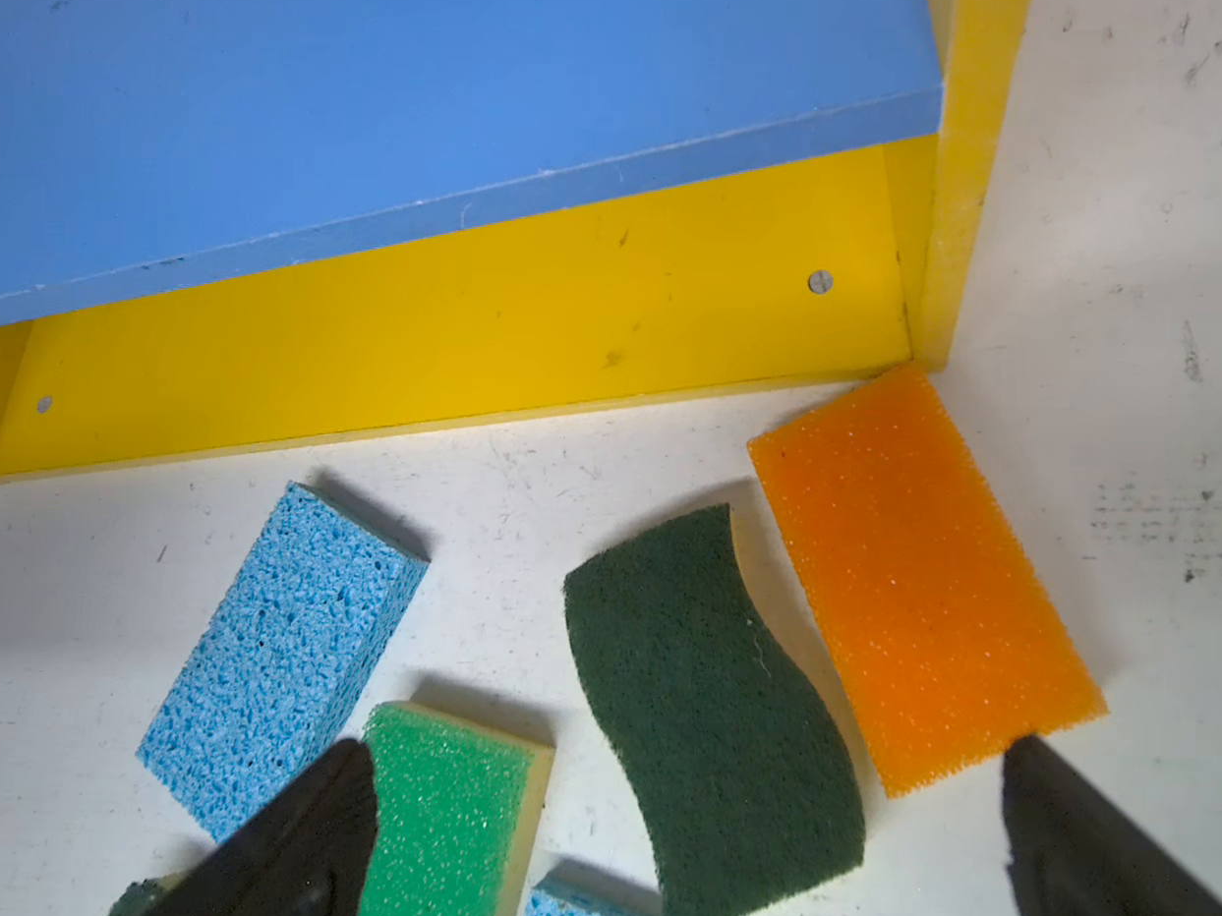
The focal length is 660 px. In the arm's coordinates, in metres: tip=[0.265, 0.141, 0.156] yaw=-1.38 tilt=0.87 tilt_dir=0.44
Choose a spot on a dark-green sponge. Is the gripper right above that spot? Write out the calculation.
Dark-green sponge: at (708, 711)
Spot straight below the gripper: (794, 711)
Error right in the picture ≈ -0.027 m
Error up in the picture ≈ 0.000 m
Picture right, in the arm's axes = (cos(yaw), sin(yaw)) = (cos(-1.38), sin(-1.38)) = (0.190, -0.982)
Picture up, in the arm's axes = (-sin(yaw), cos(yaw)) = (0.982, 0.190)
Move = error right · picture right + error up · picture up = -0.027 · (0.190, -0.982) + 0.000 · (0.982, 0.190) = (-0.005, 0.027) m
Goal = tip + move = (0.265, 0.141) + (-0.005, 0.027) = (0.260, 0.168) m
Distance to move = √((-0.005)² + 0.027²) = 0.027 m
Lined up (within 0.02 m)? 0.027 ≥ 0.02, so no
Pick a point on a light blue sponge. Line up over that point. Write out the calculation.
Light blue sponge: at (282, 661)
Spot straight below the gripper: (794, 711)
Error right in the picture ≈ -0.209 m
Error up in the picture ≈ 0.015 m
Picture right, in the arm's axes = (cos(yaw), sin(yaw)) = (cos(-1.38), sin(-1.38)) = (0.190, -0.982)
Picture up, in the arm's axes = (-sin(yaw), cos(yaw)) = (0.982, 0.190)
Move = error right · picture right + error up · picture up = -0.209 · (0.190, -0.982) + 0.015 · (0.982, 0.190) = (-0.025, 0.208) m
Goal = tip + move = (0.265, 0.141) + (-0.025, 0.208) = (0.240, 0.349) m
Distance to move = √((-0.025)² + 0.208²) = 0.209 m
Already lined up (within 0.02 m)? 0.209 ≥ 0.02, so no
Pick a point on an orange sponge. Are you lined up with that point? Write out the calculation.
Orange sponge: at (938, 620)
Spot straight below the gripper: (794, 711)
Error right in the picture ≈ 0.047 m
Error up in the picture ≈ 0.025 m
Picture right, in the arm's axes = (cos(yaw), sin(yaw)) = (cos(-1.38), sin(-1.38)) = (0.190, -0.982)
Picture up, in the arm's axes = (-sin(yaw), cos(yaw)) = (0.982, 0.190)
Move = error right · picture right + error up · picture up = 0.047 · (0.190, -0.982) + 0.025 · (0.982, 0.190) = (0.033, -0.041) m
Goal = tip + move = (0.265, 0.141) + (0.033, -0.041) = (0.298, 0.100) m
Distance to move = √(0.033² + (-0.041)²) = 0.053 m
Lined up (within 0.02 m)? 0.053 ≥ 0.02, so no
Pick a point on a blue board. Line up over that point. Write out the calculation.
Blue board: at (236, 43)
Spot straight below the gripper: (794, 711)
Error right in the picture ≈ -0.132 m
Error up in the picture ≈ 0.169 m
Picture right, in the arm's axes = (cos(yaw), sin(yaw)) = (cos(-1.38), sin(-1.38)) = (0.190, -0.982)
Picture up, in the arm's axes = (-sin(yaw), cos(yaw)) = (0.982, 0.190)
Move = error right · picture right + error up · picture up = -0.132 · (0.190, -0.982) + 0.169 · (0.982, 0.190) = (0.141, 0.162) m
Goal = tip + move = (0.265, 0.141) + (0.141, 0.162) = (0.406, 0.303) m
Distance to move = √(0.141² + 0.162²) = 0.215 m
Already lined up (within 0.02 m)? 0.215 ≥ 0.02, so no
